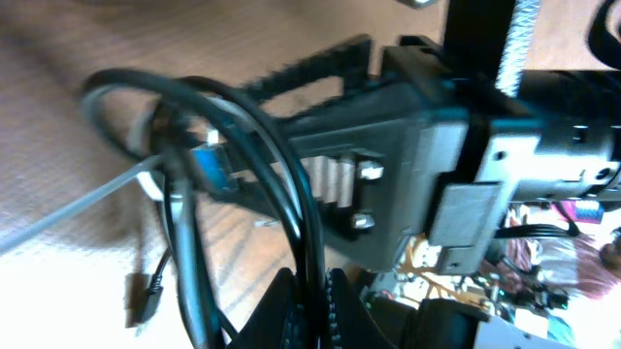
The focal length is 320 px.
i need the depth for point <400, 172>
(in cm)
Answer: It's about 9.3 centimetres away.
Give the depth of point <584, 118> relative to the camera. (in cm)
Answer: Depth: 11.7 centimetres.
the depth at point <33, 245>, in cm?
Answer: I'd estimate 16.7 centimetres.
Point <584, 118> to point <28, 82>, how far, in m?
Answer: ~0.253 metres
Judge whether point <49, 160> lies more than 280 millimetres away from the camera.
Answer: No.
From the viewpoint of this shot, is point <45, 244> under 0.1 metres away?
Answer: No.
